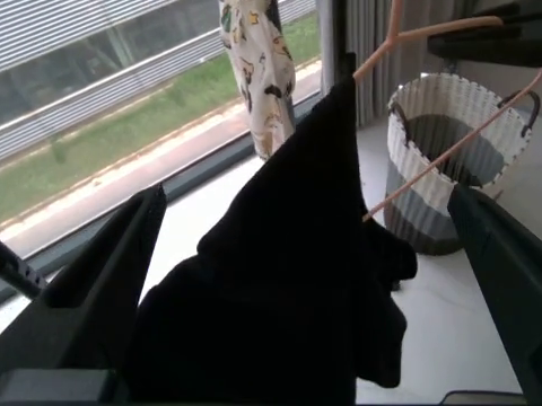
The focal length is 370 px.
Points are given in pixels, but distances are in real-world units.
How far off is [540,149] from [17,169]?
1.96 meters

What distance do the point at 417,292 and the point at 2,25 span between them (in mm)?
1419

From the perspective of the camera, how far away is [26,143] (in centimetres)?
118.7

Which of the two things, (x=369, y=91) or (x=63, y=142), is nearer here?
(x=63, y=142)

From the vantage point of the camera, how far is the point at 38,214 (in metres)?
1.34

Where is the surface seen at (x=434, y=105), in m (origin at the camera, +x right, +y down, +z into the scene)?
(0.550, -0.330, 1.246)

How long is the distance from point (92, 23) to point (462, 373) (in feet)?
4.83

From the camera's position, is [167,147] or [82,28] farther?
[167,147]

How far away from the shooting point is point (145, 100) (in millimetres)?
1355

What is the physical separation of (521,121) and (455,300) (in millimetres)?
550

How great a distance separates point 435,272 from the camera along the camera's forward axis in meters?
1.19

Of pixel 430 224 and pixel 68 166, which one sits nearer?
pixel 430 224

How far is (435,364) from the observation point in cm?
100.9

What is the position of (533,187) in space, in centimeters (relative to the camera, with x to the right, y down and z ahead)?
(98.0, -5.6, 136.5)

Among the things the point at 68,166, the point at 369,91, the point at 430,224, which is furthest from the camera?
the point at 369,91

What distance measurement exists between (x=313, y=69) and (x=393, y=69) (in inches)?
14.51

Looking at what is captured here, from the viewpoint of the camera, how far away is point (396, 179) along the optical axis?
1.11 meters

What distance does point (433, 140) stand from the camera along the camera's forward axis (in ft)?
4.31

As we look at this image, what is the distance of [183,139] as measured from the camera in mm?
1562

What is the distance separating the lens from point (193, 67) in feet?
4.62

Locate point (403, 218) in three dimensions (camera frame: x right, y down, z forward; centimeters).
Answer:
(41.7, 5.1, 116.6)

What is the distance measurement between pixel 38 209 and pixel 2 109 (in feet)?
1.27

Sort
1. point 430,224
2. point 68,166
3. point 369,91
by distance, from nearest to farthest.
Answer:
point 430,224 < point 68,166 < point 369,91
